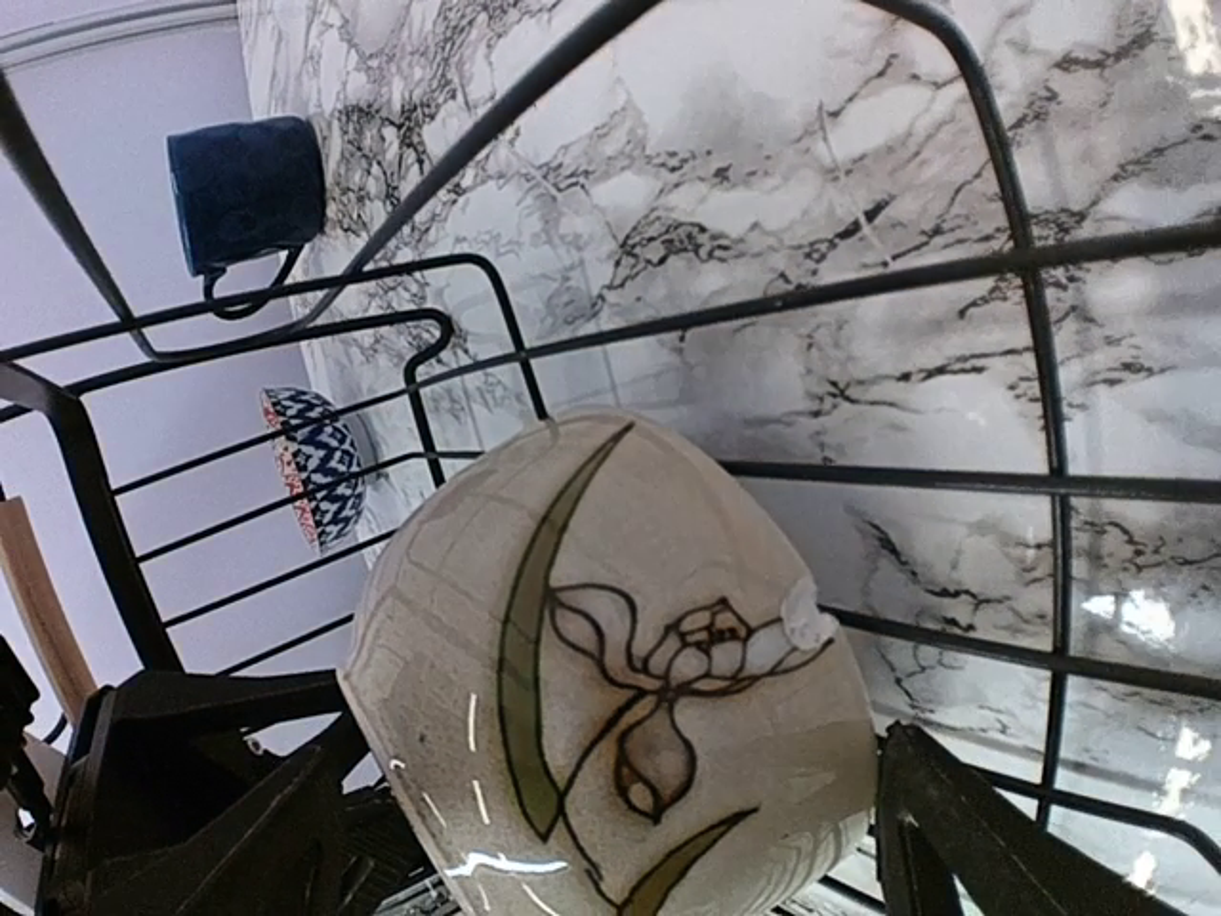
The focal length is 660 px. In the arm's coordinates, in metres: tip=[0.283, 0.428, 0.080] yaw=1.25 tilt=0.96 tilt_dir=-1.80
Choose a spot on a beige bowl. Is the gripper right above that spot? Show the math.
Beige bowl: pixel (600, 682)
Where the gripper would land: (859, 608)
Gap right in the picture ≈ -0.007 m
Gap up in the picture ≈ 0.016 m, ignoring height (the point only appears below the landing spot because of the viewpoint)
Picture right, in the arm's axes = (cos(yaw), sin(yaw)) = (cos(1.25), sin(1.25)) = (0.315, 0.949)
Picture up, in the arm's axes = (-sin(yaw), cos(yaw)) = (-0.949, 0.315)
Move = gap right × picture right + gap up × picture up = -0.007 × (0.315, 0.949) + 0.016 × (-0.949, 0.315) = (-0.017, -0.002) m
New position = tip + move = (0.283, 0.428) + (-0.017, -0.002) = (0.266, 0.426) m
Length of the move = √((-0.017)² + (-0.002)²) = 0.017 m
Lined up (within 0.02 m)? 0.017 < 0.02, so yes
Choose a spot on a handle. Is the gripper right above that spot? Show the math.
Handle: pixel (35, 600)
Where the gripper would land: (859, 608)
Gap right in the picture ≈ -0.176 m
Gap up in the picture ≈ -0.039 m
Picture right, in the arm's axes = (cos(yaw), sin(yaw)) = (cos(1.25), sin(1.25)) = (0.315, 0.949)
Picture up, in the arm's axes = (-sin(yaw), cos(yaw)) = (-0.949, 0.315)
Move = gap right × picture right + gap up × picture up = -0.176 × (0.315, 0.949) + (-0.039) × (-0.949, 0.315) = (-0.018, -0.179) m
New position = tip + move = (0.283, 0.428) + (-0.018, -0.179) = (0.265, 0.249) m
Length of the move = √((-0.018)² + (-0.179)²) = 0.180 m
Lined up (within 0.02 m)? 0.180 ≥ 0.02, so no
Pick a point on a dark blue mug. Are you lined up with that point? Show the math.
Dark blue mug: pixel (248, 180)
Where the gripper would land: (859, 608)
Gap right in the picture ≈ -0.346 m
Gap up in the picture ≈ 0.070 m
Picture right, in the arm's axes = (cos(yaw), sin(yaw)) = (cos(1.25), sin(1.25)) = (0.315, 0.949)
Picture up, in the arm's axes = (-sin(yaw), cos(yaw)) = (-0.949, 0.315)
Move = gap right × picture right + gap up × picture up = -0.346 × (0.315, 0.949) + 0.070 × (-0.949, 0.315) = (-0.175, -0.306) m
New position = tip + move = (0.283, 0.428) + (-0.175, -0.306) = (0.108, 0.122) m
Length of the move = √((-0.175)² + (-0.306)²) = 0.353 m
Lined up (within 0.02 m)? 0.353 ≥ 0.02, so no
